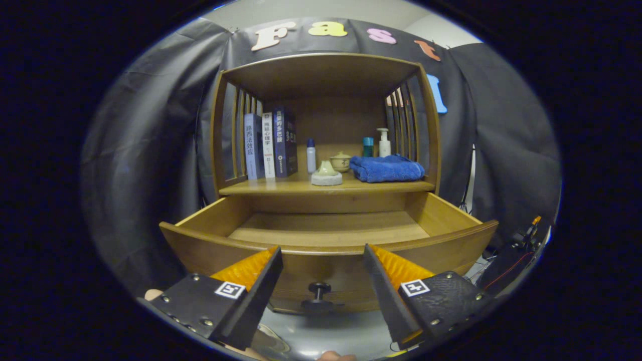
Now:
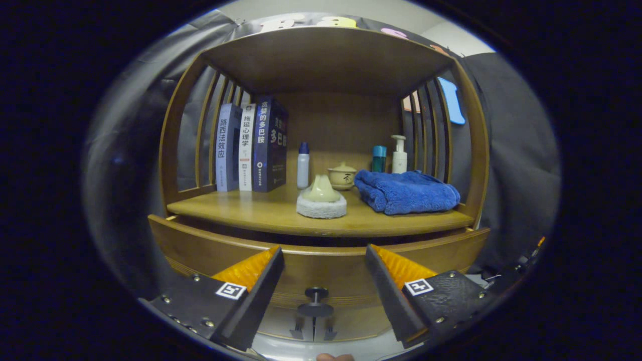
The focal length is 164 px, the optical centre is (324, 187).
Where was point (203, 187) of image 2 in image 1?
[239, 177]
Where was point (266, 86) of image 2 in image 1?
[274, 96]
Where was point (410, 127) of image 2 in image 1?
[392, 119]
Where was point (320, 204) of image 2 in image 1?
[325, 177]
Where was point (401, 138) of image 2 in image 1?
[384, 130]
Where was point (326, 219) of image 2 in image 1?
[329, 185]
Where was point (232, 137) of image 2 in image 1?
[256, 139]
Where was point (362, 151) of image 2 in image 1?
[355, 142]
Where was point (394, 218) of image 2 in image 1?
[373, 184]
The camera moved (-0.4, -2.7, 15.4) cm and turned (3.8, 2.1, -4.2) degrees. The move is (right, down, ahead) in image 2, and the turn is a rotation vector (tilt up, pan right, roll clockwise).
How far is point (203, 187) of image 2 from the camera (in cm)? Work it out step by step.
Match in image 1: (239, 177)
Lens distortion: too large to triangulate
Depth ~ 29.7 cm
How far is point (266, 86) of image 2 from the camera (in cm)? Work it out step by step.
Match in image 1: (274, 96)
Lens distortion: too large to triangulate
Depth ~ 41.1 cm
